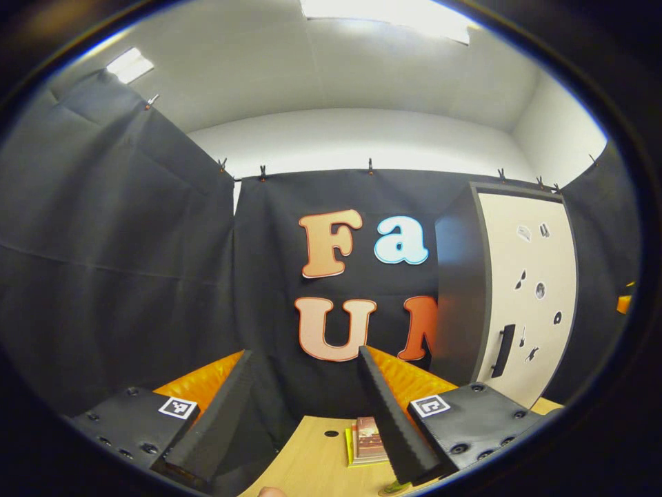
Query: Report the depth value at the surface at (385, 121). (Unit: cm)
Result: 166.9
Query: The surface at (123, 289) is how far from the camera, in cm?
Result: 34.4
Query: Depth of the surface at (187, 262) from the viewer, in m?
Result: 0.614
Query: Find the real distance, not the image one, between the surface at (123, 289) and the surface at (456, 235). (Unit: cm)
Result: 89.1
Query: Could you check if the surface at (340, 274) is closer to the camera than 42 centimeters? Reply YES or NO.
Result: NO.
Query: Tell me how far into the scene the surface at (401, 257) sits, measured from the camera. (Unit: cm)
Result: 88.1
